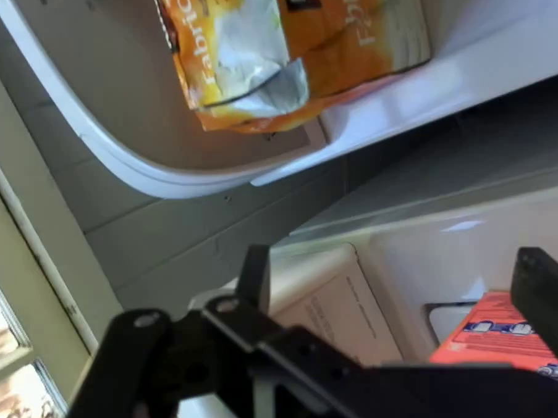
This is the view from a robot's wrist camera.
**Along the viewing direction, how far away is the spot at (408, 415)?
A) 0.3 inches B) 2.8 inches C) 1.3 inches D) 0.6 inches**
B) 2.8 inches

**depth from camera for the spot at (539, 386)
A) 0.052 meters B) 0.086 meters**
B) 0.086 meters

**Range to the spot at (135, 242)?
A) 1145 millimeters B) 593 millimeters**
B) 593 millimeters

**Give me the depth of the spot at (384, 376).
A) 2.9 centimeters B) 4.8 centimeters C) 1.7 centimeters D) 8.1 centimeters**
D) 8.1 centimeters

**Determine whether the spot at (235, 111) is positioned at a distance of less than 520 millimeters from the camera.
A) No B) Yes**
B) Yes

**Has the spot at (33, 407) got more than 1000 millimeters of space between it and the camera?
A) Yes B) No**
B) No

